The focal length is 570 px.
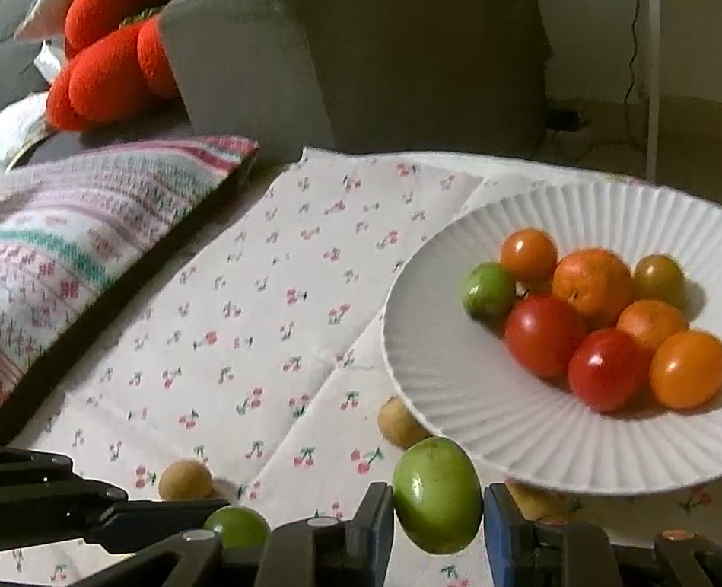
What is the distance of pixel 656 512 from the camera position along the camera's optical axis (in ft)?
0.633

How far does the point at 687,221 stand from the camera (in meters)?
0.275

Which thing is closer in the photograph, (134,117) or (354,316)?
(354,316)

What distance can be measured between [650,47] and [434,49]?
1.216 ft

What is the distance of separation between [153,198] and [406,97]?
0.282 m

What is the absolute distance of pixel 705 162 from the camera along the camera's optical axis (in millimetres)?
988

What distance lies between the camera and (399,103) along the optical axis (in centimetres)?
56.8

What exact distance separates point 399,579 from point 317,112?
39.6cm

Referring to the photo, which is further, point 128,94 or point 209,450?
point 128,94

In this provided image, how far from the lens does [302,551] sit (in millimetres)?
82

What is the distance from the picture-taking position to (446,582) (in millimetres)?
197

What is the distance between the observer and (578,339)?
236 mm

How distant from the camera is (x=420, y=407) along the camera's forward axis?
0.218 meters

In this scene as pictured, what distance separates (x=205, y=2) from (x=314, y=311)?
1.048 feet

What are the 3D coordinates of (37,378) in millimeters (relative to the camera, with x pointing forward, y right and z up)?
(353, -232, -51)

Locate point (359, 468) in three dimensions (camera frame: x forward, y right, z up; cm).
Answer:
(25.2, -0.2, -8.0)

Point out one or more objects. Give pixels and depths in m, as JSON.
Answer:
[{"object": "plate", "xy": [518, 445], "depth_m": 0.202}]

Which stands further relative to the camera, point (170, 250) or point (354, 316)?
point (170, 250)
